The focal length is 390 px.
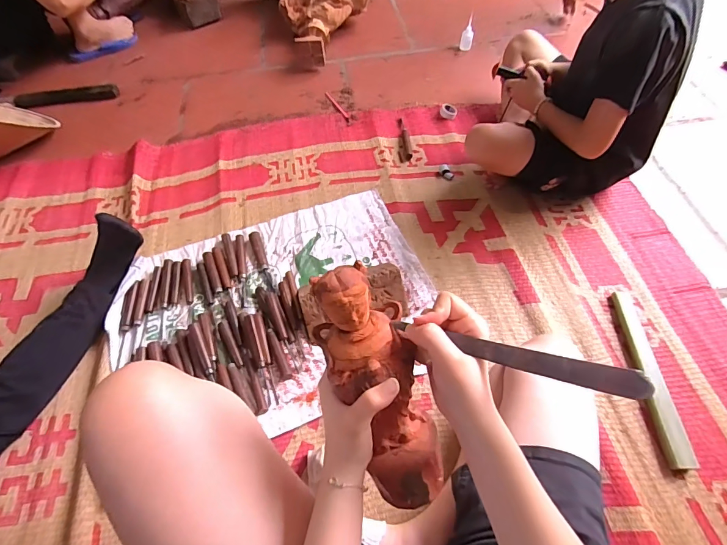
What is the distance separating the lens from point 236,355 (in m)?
0.764

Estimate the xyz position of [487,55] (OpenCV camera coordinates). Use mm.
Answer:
(401, -702, 1269)

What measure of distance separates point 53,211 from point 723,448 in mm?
1492

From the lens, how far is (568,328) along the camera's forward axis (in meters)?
0.783

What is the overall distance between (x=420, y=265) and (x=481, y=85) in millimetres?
691

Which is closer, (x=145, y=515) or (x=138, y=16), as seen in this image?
(x=145, y=515)

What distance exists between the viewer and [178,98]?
1.247m

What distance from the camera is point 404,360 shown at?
35.4 centimetres

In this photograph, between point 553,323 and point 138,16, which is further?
point 138,16

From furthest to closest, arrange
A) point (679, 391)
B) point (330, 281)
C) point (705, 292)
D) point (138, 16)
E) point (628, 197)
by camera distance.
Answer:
point (138, 16) > point (628, 197) > point (705, 292) > point (679, 391) > point (330, 281)

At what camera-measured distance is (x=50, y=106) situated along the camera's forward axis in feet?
3.988

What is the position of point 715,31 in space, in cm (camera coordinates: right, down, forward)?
(109.2, -74.7, 121.4)

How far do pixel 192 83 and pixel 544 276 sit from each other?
4.030ft

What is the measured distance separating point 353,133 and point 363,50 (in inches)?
15.43

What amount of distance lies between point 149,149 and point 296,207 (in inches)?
18.37

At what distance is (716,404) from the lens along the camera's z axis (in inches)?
27.57

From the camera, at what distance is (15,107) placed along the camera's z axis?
120.7cm

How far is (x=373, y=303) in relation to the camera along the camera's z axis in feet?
2.565

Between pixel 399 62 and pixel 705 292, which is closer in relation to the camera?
pixel 705 292

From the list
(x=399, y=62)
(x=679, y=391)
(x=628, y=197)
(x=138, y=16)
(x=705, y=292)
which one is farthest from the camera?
(x=138, y=16)

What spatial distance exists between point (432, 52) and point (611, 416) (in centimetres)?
116.8

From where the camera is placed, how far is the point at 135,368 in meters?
0.376

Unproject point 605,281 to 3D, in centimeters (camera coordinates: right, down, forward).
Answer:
(51.1, 2.0, 82.9)
